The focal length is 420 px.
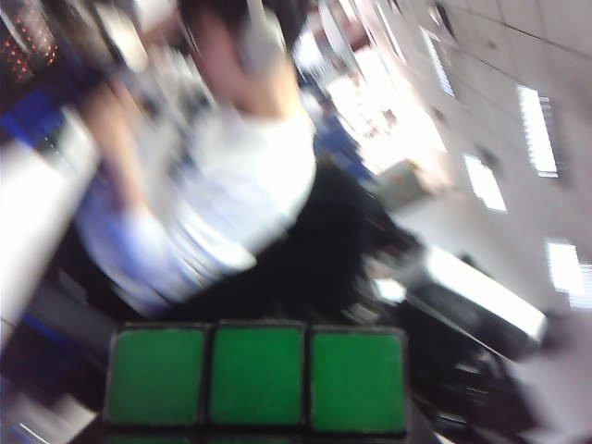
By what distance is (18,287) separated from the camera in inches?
17.83

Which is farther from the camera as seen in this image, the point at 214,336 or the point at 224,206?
the point at 224,206

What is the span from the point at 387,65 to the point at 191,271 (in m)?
4.24

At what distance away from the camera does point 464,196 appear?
453.7 centimetres

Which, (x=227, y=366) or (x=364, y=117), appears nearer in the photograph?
(x=227, y=366)

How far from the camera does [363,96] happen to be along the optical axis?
4.38 metres

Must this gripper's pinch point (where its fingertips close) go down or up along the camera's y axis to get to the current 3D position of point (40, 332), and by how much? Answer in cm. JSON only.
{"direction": "down", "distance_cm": 13.0}

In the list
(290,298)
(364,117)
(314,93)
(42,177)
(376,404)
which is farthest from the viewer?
(364,117)

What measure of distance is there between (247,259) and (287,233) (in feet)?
0.28

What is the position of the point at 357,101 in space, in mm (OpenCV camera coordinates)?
(557, -1267, 4367)

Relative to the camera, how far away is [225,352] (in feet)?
0.27

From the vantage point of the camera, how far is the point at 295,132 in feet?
2.48

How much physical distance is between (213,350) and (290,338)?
0.02 meters

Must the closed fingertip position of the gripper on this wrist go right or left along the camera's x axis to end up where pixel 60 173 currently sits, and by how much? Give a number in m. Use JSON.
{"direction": "left", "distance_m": 0.349}

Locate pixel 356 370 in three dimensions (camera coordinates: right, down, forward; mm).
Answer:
(10, 28, 81)

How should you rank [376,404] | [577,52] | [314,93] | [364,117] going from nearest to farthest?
[376,404] → [577,52] → [314,93] → [364,117]

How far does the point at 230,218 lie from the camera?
0.75 meters

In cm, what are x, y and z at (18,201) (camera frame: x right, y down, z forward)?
(-35.2, -2.7, 52.1)

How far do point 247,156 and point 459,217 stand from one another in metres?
4.14

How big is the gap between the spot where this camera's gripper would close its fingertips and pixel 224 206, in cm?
66.8

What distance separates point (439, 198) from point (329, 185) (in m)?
3.96

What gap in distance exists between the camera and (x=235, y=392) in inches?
3.21

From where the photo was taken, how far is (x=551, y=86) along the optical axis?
275.7cm

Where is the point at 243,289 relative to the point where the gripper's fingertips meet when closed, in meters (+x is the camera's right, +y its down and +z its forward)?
(-0.100, 0.081, 0.663)

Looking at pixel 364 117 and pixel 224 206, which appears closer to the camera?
pixel 224 206

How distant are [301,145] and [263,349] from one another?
0.70 metres

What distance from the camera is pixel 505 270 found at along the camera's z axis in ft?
14.37
